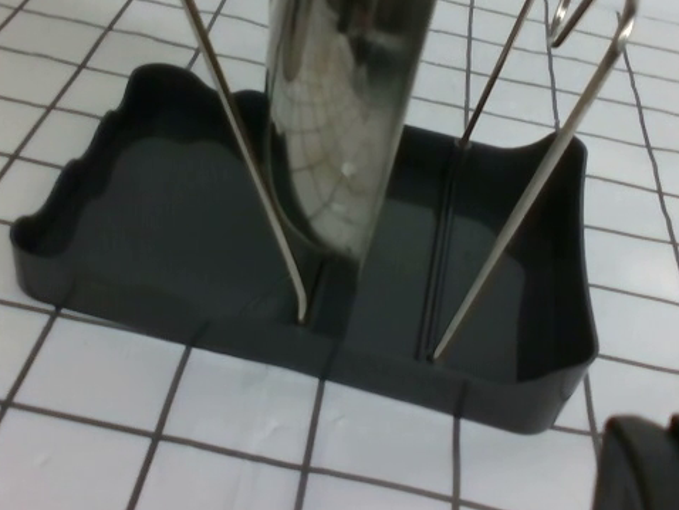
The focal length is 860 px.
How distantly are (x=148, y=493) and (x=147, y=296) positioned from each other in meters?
0.067

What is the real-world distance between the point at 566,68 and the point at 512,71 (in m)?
0.037

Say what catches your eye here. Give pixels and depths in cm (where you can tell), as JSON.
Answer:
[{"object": "rack", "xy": [152, 220], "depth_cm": 34.8}, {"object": "pot lid", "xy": [344, 71]}]

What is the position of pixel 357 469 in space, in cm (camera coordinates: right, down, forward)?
(0.6, 7.0, 28.4)

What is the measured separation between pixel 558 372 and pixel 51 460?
165 mm

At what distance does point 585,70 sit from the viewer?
50.4 cm

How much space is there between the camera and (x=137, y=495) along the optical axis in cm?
26.4

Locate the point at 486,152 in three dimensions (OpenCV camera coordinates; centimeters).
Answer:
(6.6, -4.6, 38.8)

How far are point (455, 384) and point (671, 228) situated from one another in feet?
0.562

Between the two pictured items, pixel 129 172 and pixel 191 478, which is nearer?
pixel 191 478

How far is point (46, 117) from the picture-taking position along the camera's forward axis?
388mm

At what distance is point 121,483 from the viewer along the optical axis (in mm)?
265

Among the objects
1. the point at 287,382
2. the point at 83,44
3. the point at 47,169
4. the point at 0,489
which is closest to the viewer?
the point at 0,489

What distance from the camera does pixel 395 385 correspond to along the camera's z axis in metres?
0.303

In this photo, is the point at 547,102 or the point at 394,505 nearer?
the point at 394,505

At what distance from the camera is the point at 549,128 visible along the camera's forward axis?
453mm

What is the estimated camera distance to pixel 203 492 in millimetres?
268

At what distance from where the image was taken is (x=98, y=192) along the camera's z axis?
0.352 metres
